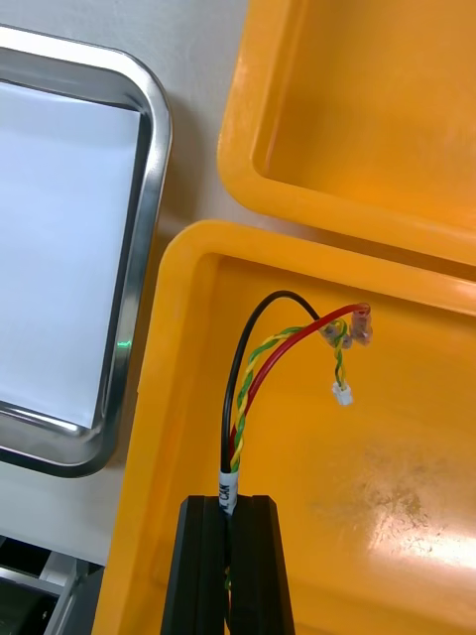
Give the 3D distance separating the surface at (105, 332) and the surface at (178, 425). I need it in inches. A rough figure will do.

3 in

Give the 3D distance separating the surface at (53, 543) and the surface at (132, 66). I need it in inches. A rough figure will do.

14 in

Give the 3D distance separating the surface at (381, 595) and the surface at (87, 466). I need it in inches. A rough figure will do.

9 in

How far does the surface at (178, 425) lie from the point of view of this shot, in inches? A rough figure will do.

11 in

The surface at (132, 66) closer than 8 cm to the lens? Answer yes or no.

No

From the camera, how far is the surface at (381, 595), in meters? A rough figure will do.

0.29 m

